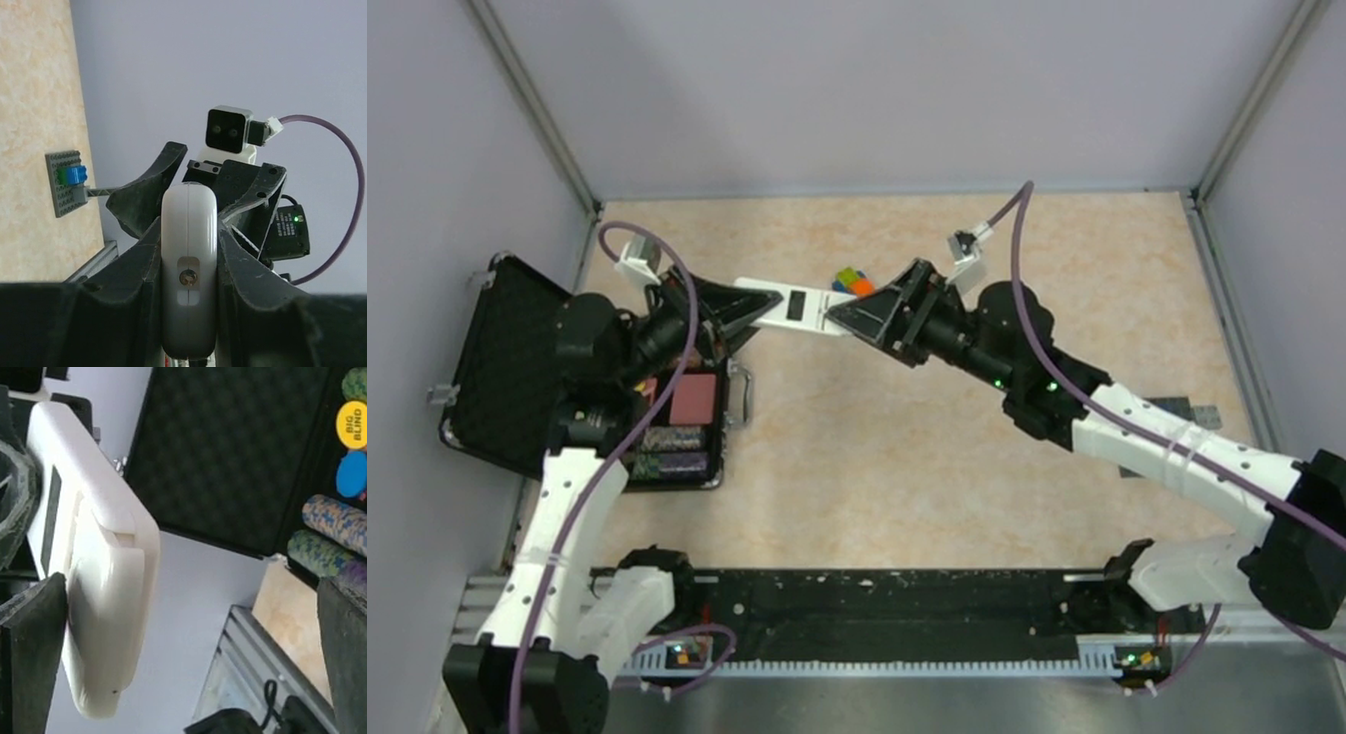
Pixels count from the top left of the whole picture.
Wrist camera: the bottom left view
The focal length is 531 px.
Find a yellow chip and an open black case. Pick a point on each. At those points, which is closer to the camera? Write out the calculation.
Yellow chip: at (355, 424), depth ≈ 55.9 cm
Open black case: at (239, 436), depth ≈ 62.9 cm
Depths: 55.9 < 62.9
Closer: yellow chip
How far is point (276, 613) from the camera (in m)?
0.691
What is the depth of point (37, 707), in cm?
11.8
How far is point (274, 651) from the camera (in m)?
0.674
